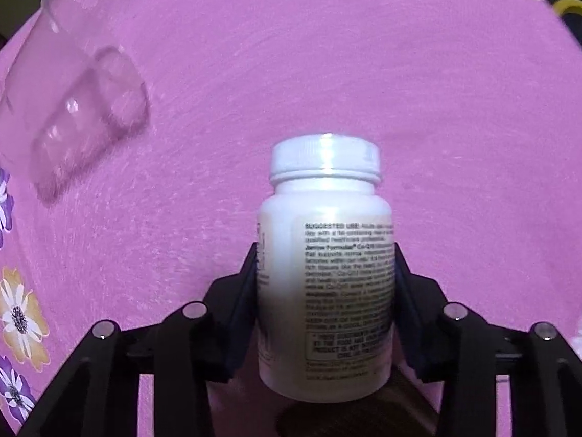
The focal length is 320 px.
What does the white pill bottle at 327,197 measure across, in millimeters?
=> 42 mm
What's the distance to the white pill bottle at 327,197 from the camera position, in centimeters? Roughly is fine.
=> 9 cm
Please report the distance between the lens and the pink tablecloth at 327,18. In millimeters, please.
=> 155 mm
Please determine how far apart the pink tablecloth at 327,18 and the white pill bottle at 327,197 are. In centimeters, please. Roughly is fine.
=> 11 cm
